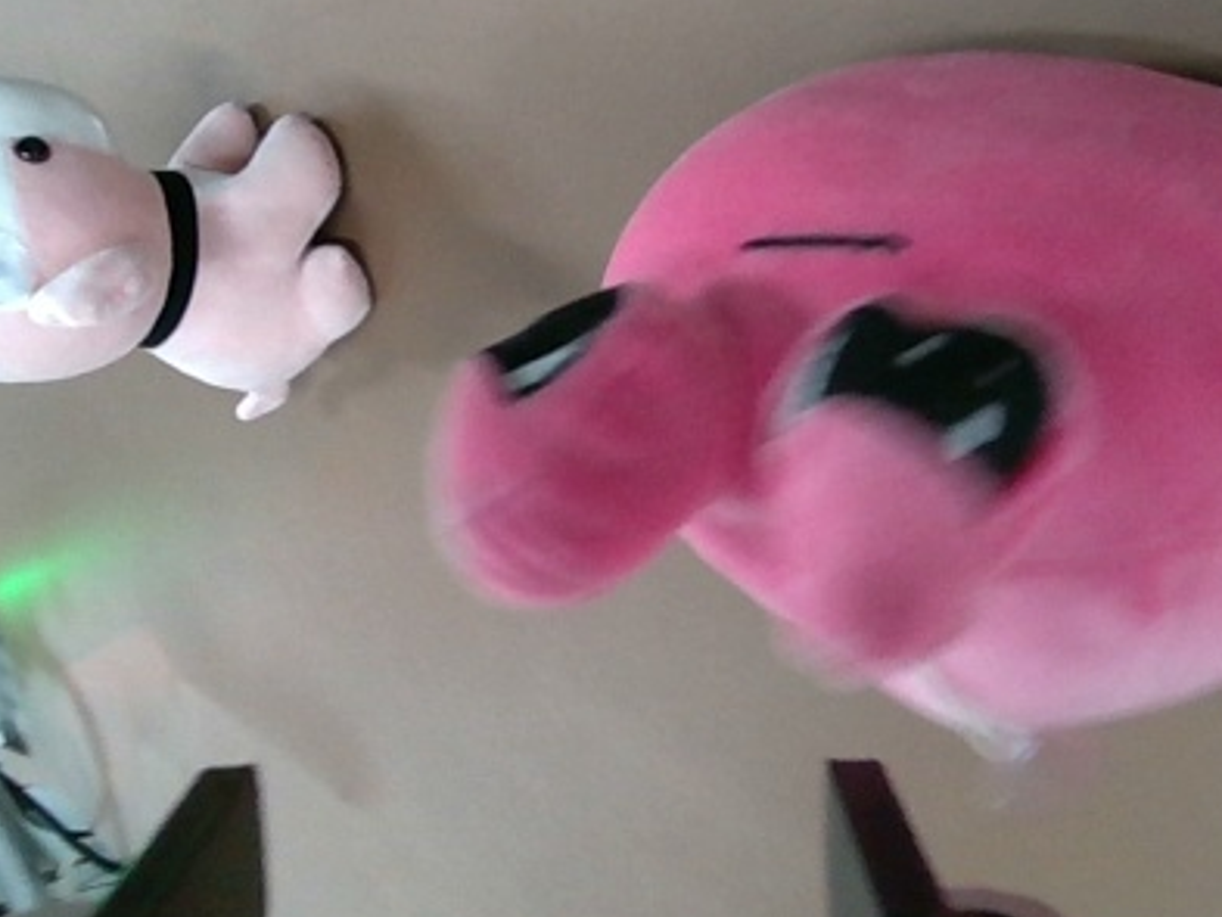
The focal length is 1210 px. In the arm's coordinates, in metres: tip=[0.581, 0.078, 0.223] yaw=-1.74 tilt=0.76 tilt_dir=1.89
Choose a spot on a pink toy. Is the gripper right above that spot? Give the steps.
Pink toy: pixel (1061, 377)
Where the gripper would land: (1113, 308)
Gap right in the picture ~ 0.037 m, after correcting for the viewing angle (in raw pixels, the point is left of the landing spot)
Gap up in the picture ~ 0.050 m, after correcting for the viewing angle (in raw pixels, the point is below the landing spot)
Picture right, in the arm's axes = (cos(yaw), sin(yaw)) = (cos(-1.74), sin(-1.74)) = (-0.168, -0.986)
Picture up, in the arm's axes = (-sin(yaw), cos(yaw)) = (0.986, -0.168)
Move = gap right * picture right + gap up * picture up = 0.037 * (-0.168, -0.986) + 0.050 * (0.986, -0.168) = (0.043, -0.045) m
New position = tip + move = (0.581, 0.078) + (0.043, -0.045) = (0.624, 0.033) m
Length of the move = sqrt(0.043**2 + (-0.045)**2) = 0.062 m
Lined up (within 0.02 m)? 0.062 >= 0.02, so no
